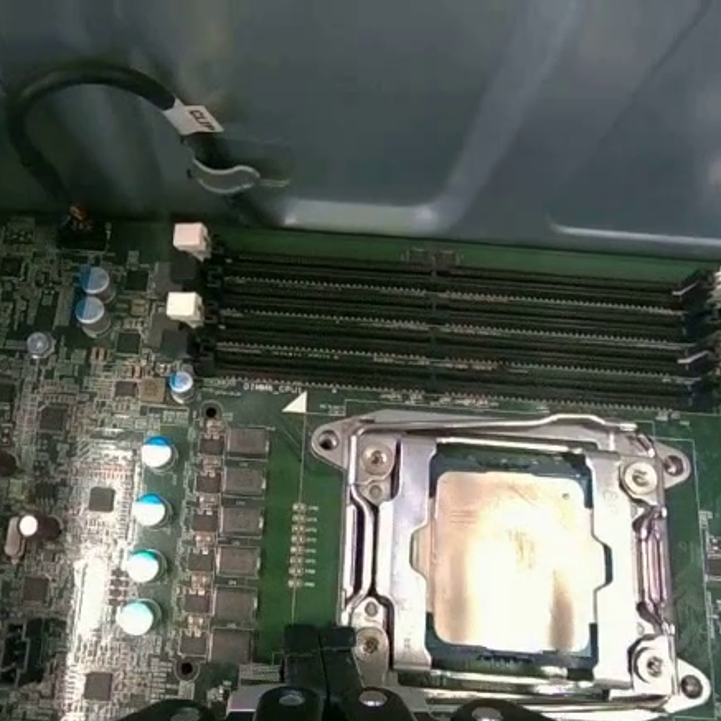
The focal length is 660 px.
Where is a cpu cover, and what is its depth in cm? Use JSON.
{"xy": [502, 442], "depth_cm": 17.2}
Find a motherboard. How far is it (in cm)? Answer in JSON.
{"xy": [50, 479], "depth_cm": 17.4}
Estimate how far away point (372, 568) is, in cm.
16.5
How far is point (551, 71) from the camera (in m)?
0.13
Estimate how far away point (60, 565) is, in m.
0.17
